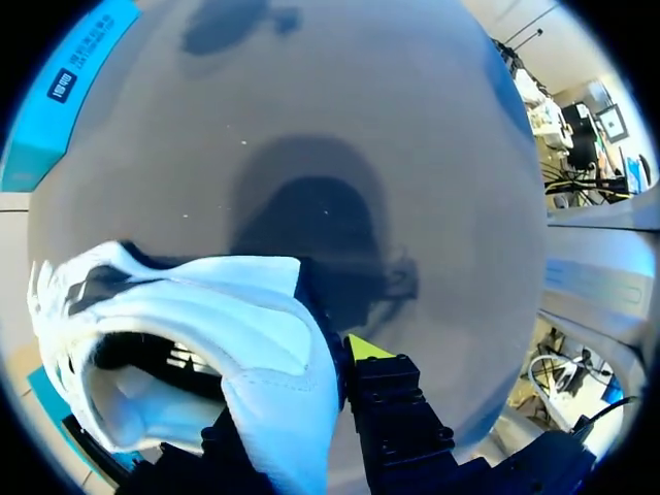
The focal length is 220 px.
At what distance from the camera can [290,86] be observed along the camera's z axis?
12.8 centimetres

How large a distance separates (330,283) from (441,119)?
0.522ft

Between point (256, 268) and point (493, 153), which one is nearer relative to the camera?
point (256, 268)

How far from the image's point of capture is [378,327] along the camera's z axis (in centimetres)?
14.7

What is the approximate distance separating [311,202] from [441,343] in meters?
0.152

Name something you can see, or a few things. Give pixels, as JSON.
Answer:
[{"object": "heel wall", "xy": [258, 341]}]

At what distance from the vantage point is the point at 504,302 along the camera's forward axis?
15.5 centimetres

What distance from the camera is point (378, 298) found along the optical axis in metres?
0.145

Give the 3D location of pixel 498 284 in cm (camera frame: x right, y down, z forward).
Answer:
(15.5, 2.9, 15.2)

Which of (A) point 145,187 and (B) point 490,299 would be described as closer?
(A) point 145,187

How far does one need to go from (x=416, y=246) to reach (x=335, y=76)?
0.475 feet

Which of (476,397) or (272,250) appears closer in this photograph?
(272,250)

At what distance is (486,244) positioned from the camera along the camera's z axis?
0.148 metres

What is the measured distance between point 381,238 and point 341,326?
0.215ft

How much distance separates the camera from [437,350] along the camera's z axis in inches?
6.02

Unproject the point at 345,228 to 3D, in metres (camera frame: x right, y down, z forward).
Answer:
(0.011, -0.015, 0.140)

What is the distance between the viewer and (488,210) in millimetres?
146

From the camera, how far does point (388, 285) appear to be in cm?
14.5
